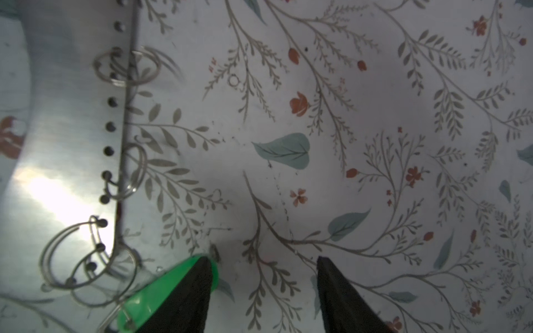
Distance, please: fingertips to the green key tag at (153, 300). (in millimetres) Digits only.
54

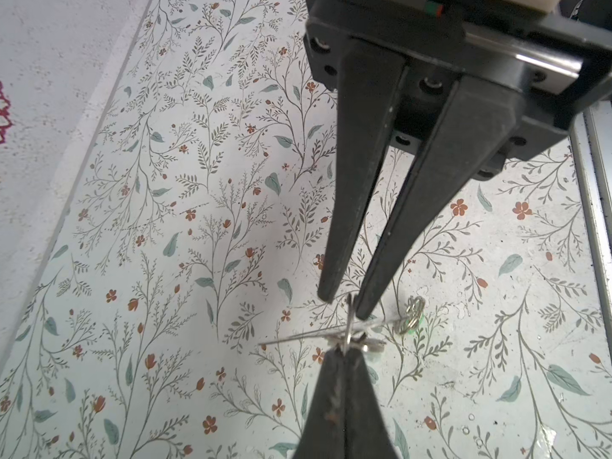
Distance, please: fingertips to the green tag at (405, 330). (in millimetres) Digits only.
221

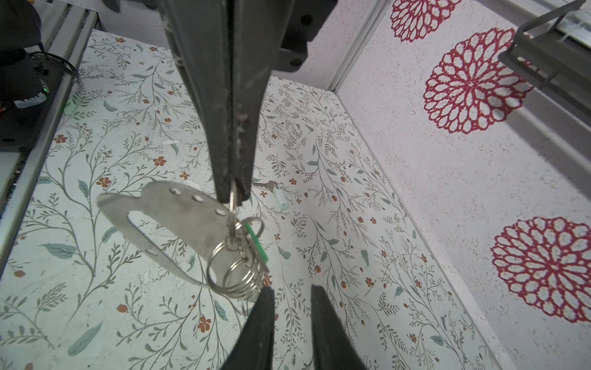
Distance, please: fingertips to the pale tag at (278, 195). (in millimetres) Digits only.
319

